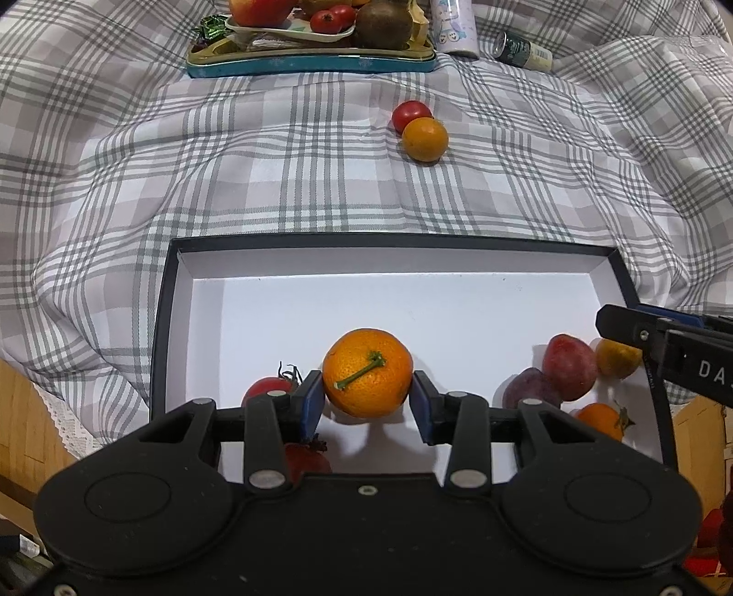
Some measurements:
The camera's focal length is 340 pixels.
**Question:** Quick one: how much further out is point (391, 264) than the orange near (368, 372)? Answer in metres.
**Answer:** 0.081 m.

**Question:** Quick one: how much further out is point (607, 359) than the box near (183, 284)? Answer in metres.
**Answer:** 0.030 m.

**Question:** Quick one: how much further out is point (539, 199) than point (229, 189)? Answer in metres.
**Answer:** 0.052 m.

**Question:** Quick one: how much further out is point (463, 94) than point (428, 401)? Answer in metres.
**Answer:** 0.234 m.

**Question:** How far is the box near (183, 284) from the orange near (368, 372)? Answer in metres.
**Answer:** 0.126 m.

**Question:** Distance between point (285, 56) and point (428, 401) please
Answer in metres.
**Answer:** 0.379 m.

**Question:** Quick one: depth of point (285, 56)? Answer in metres.
**Answer:** 0.303 m.

**Question:** How far apart, point to point, are point (607, 359) and point (539, 199)? Answer in metres.
**Answer:** 0.161 m.

